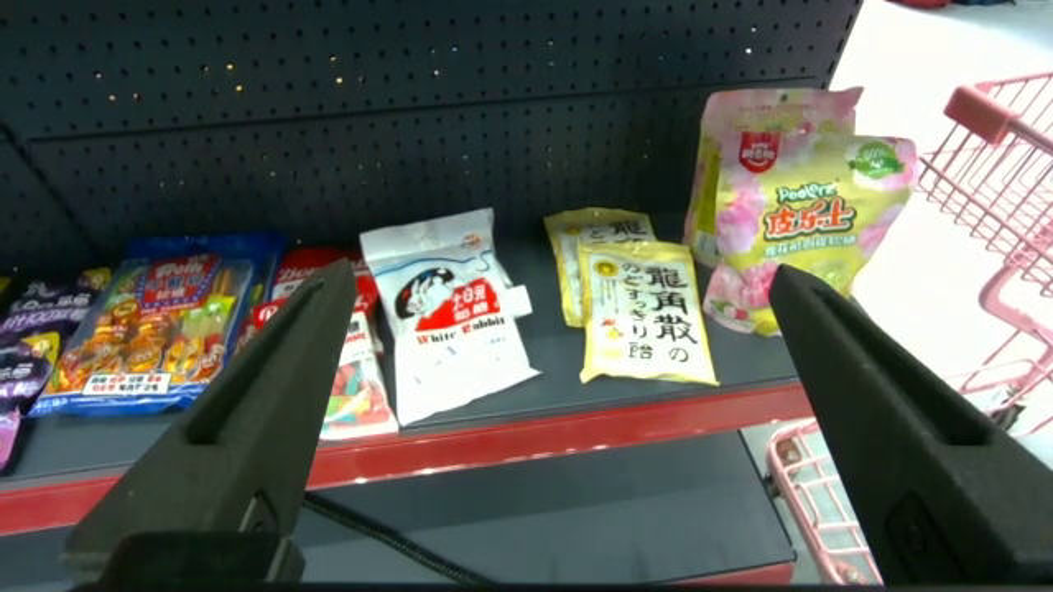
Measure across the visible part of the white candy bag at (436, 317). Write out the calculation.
Actual size: about 12.5 cm
Edges: (391, 327), (515, 300)
Apparent size = sqrt((515 - 391)^2 + (327 - 300)^2) = 127 px
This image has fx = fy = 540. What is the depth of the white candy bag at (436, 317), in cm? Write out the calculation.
Depth = focal length * actual size / apparent size = 540 * 12.5 / 127 = 53.1 cm
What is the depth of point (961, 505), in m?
0.071
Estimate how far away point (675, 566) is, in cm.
78.0
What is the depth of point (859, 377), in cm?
9.5
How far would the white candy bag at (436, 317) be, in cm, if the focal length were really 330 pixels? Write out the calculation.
Depth = focal length * actual size / apparent size = 330 * 12.5 / 127 = 32.5 cm
